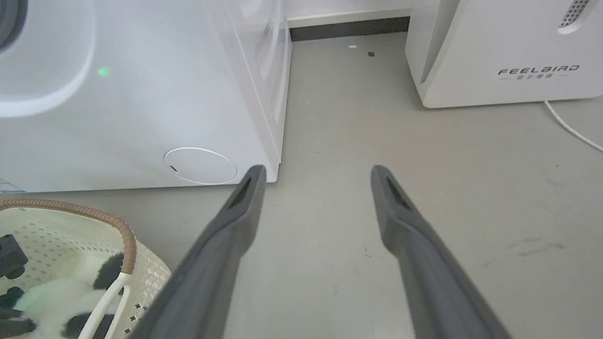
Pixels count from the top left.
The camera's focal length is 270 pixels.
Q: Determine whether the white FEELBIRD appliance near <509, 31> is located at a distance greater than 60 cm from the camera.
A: No.
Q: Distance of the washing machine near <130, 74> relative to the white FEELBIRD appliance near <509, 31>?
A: Roughly 53.6 cm in a straight line.
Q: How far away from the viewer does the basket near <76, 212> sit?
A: Roughly 34.3 cm.
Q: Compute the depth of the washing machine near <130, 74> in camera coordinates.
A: Its depth is about 29.1 cm.
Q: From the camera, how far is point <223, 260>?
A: Approximately 7.2 cm.
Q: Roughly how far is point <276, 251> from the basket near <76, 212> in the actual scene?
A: Looks like 27.5 cm.
